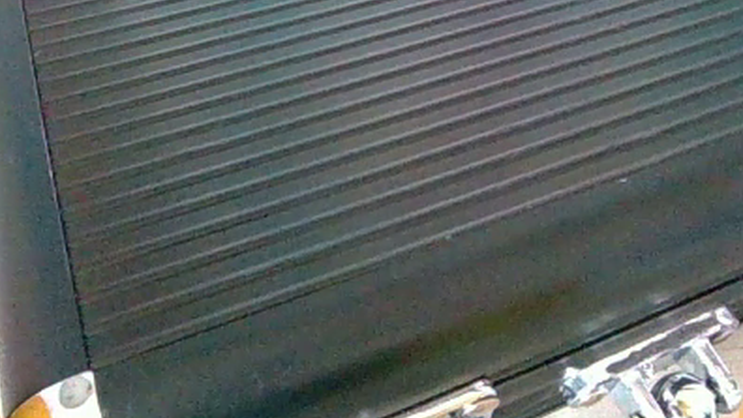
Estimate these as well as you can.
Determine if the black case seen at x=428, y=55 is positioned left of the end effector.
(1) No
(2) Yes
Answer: (1) No
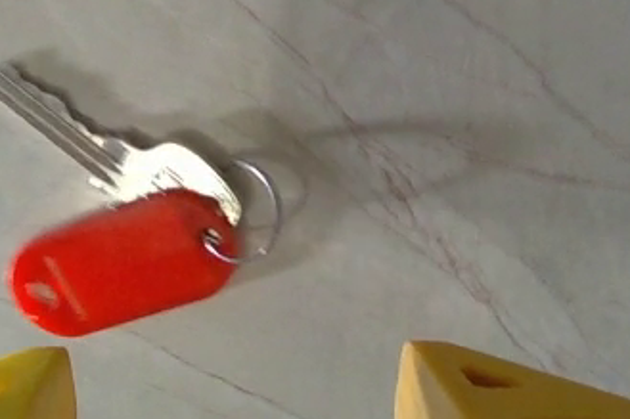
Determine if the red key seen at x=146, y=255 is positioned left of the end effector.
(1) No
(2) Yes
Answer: (2) Yes
